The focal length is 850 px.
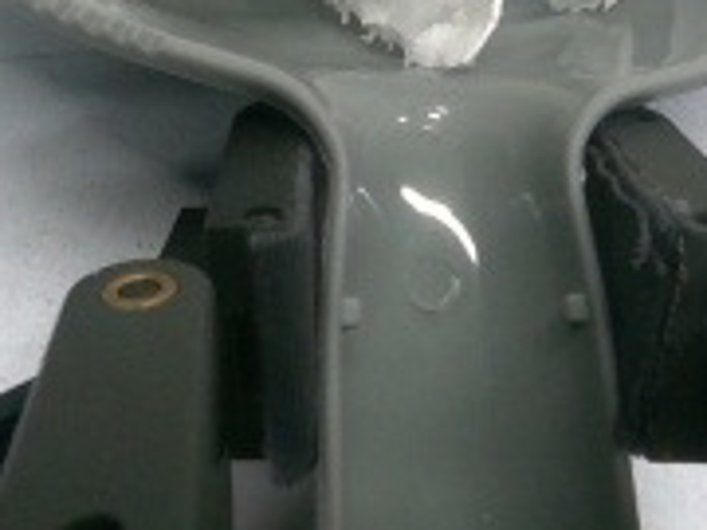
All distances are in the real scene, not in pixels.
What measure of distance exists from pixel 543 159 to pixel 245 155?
3.2cm

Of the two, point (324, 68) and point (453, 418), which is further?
point (324, 68)

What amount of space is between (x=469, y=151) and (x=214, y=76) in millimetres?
28

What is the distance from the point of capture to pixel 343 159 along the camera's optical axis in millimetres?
90

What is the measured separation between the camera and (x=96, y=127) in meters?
0.111

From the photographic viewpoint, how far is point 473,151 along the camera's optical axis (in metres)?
0.092

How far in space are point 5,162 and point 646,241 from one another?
77 millimetres

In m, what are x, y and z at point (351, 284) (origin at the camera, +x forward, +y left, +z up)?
(0.087, 0.000, -0.002)

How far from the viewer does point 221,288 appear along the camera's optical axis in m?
0.077

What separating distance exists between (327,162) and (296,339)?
21mm

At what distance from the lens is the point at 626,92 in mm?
93

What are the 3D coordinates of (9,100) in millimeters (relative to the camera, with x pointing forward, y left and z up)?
(110, 44, 21)

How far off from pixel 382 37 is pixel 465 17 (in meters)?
0.011

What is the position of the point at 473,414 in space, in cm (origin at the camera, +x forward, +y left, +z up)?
(8.1, -1.2, -1.4)

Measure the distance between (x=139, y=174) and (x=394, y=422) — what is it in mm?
50

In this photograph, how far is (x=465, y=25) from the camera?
0.103 m

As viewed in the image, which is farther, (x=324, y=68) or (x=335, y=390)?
(x=324, y=68)

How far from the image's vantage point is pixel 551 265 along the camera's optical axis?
0.284 feet

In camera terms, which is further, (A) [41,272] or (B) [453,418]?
(A) [41,272]

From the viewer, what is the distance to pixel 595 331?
8.4cm

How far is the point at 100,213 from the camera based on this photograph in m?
0.107
